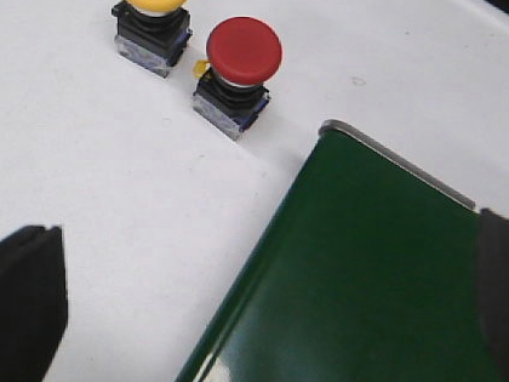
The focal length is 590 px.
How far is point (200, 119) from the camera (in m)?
0.359
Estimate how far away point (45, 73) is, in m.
0.352
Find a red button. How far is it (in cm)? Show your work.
Pixel: (242, 46)
Endpoints: (218, 24), (271, 77)
Apparent size = sqrt((271 - 218)^2 + (77 - 24)^2) = 75 px
Actual size ≈ 3.8 cm
Distance = focal length * actual size / apparent size = 590 * 3.8 / 75 = 29.9 cm
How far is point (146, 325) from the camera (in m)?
0.304
